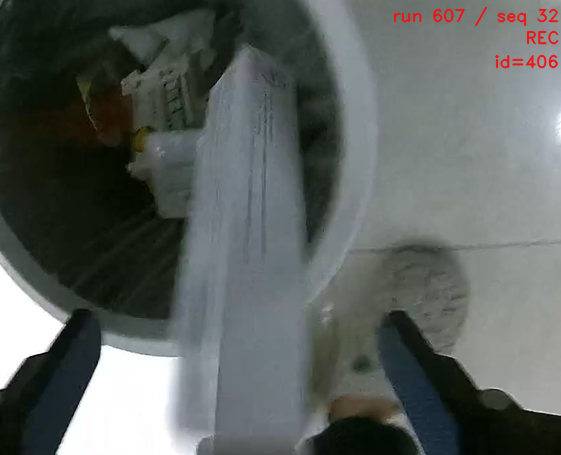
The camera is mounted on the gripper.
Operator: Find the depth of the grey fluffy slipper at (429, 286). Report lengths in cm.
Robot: ~43.6 cm
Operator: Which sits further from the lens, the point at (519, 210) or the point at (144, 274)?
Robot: the point at (519, 210)
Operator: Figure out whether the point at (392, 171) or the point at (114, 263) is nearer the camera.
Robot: the point at (114, 263)
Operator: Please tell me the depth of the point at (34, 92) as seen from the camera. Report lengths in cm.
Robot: ~24.0 cm
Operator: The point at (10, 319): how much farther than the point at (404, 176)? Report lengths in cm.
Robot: ~20.8 cm
